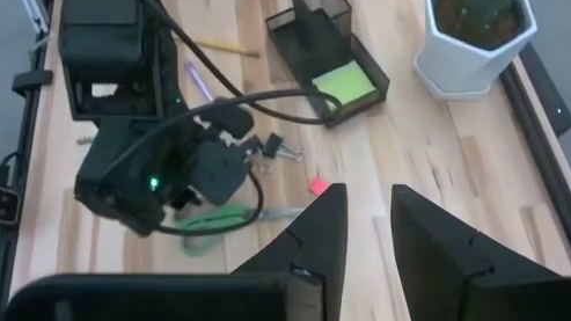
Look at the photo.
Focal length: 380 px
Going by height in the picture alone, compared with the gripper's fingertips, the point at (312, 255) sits lower.
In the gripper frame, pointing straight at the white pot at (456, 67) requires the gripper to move down.
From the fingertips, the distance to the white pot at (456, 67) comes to 42.4 cm.
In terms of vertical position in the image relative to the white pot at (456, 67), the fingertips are further down.
